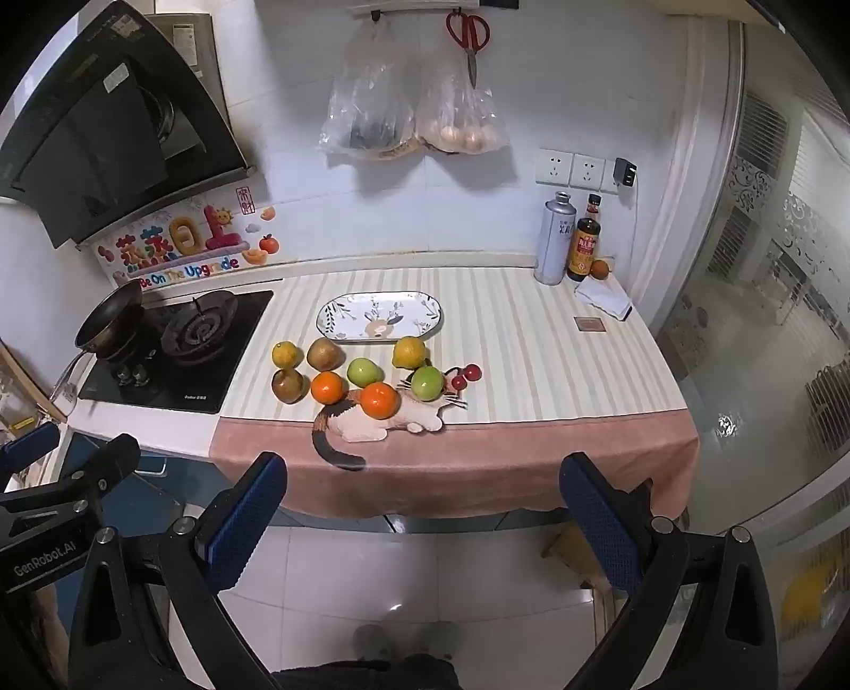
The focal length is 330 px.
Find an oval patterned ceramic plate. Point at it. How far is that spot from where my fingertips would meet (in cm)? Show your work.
Where the fingertips would meet: pixel (425, 451), depth ≈ 12.9 cm
Oval patterned ceramic plate: pixel (352, 317), depth ≈ 73.9 cm
Forward = object depth − fingertip depth = 73.9 − 12.9 = 61.0 cm
Right of the fingertips ≈ -16.2 cm
Down from the fingertips ≈ -13.5 cm
Straight-line distance = √(forward² + right² + down²) = √(61.0² + (-16.2)² + (-13.5)²) = 64.5 cm
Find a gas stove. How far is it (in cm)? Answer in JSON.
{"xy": [181, 358], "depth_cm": 67.2}
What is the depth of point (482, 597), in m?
0.940
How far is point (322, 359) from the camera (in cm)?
61.1
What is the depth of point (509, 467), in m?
0.503
